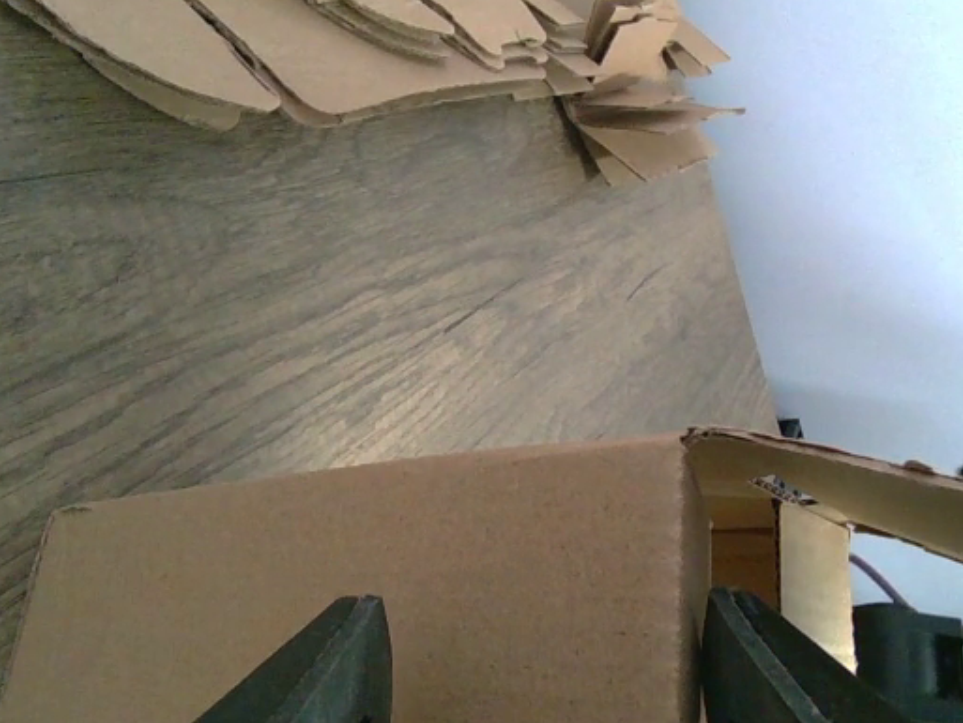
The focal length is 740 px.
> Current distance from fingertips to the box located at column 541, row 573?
0.8 centimetres
